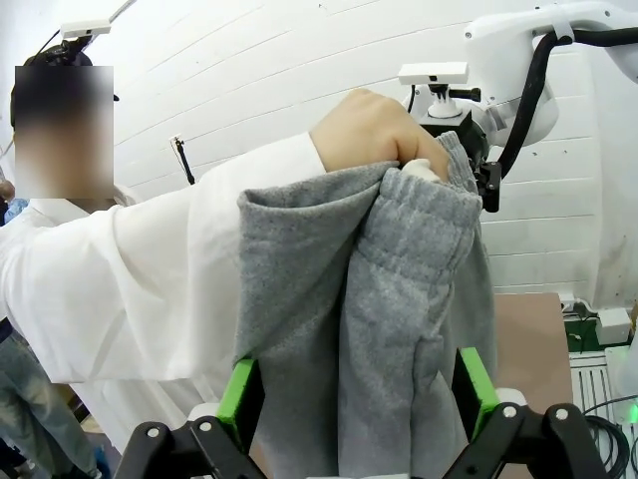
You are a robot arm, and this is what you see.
measured depth of the training pants seen at (x=399, y=319) (cm) = 13
point (x=40, y=452) z distance from camera (cm) = 130
3D dist the training pants seen at (x=399, y=319) to point (x=310, y=359) (cm) = 4
camera depth of point (x=600, y=366) (cm) = 63
less depth (point (x=310, y=359) vs point (x=566, y=266)) = point (x=310, y=359)
point (x=169, y=154) depth from viewpoint (cm) = 238
farther one between point (x=414, y=60) and point (x=487, y=176) = point (x=414, y=60)
